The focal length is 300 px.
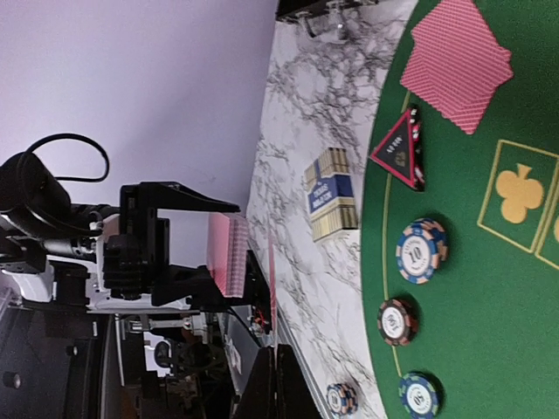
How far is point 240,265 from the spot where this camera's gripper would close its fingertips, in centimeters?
13.4

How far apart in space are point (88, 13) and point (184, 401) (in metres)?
3.499

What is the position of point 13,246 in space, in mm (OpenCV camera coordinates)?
(-256, 39, 220)

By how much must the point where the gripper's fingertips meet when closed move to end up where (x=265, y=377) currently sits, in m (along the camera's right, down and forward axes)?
(-0.003, -0.006, -0.021)

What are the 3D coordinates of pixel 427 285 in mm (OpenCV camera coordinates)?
(116, 58, 199)

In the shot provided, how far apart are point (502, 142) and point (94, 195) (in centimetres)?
74.4

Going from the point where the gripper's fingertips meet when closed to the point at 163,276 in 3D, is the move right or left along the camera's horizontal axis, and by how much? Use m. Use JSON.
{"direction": "left", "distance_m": 0.103}

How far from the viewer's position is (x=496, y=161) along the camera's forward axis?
146mm

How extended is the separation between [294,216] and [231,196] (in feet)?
1.058

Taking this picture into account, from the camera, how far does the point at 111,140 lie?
58.5 cm

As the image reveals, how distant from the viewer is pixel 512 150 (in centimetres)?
13.5

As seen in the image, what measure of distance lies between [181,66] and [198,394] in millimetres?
3319

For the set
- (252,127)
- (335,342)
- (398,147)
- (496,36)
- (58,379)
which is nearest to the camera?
(496,36)

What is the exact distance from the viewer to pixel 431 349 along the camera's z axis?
0.612 feet

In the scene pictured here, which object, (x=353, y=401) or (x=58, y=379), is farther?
(x=58, y=379)

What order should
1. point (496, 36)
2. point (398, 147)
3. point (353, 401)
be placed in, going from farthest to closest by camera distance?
point (353, 401), point (398, 147), point (496, 36)

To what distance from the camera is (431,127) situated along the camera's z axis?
198 mm

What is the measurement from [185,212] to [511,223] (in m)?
0.694

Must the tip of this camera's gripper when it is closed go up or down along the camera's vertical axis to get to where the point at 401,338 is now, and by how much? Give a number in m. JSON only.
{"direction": "down", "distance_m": 0.051}

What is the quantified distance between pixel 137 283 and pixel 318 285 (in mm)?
250

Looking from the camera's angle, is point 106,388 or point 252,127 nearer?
point 252,127

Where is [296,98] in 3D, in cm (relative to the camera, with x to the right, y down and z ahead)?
(3.7, -16.7, 44.2)

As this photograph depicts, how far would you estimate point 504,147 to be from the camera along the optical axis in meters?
0.140

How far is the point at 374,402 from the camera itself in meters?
0.242

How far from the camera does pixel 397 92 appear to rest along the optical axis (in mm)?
231

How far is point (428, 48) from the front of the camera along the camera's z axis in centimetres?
19.0

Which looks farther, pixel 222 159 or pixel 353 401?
pixel 222 159
